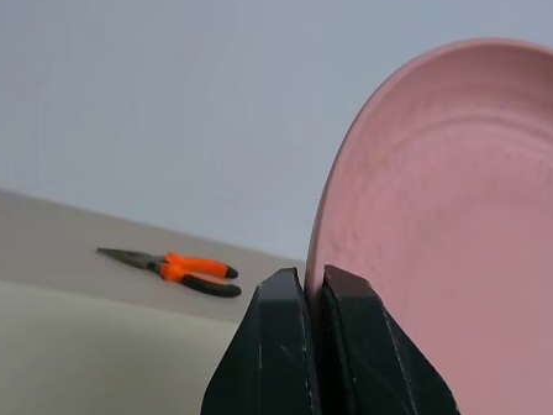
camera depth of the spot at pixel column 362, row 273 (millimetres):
126
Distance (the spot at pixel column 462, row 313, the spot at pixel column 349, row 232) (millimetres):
42
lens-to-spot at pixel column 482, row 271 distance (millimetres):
150
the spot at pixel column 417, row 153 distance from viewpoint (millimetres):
153
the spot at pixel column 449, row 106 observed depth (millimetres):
162
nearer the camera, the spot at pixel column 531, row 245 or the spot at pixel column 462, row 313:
spot at pixel column 462, row 313
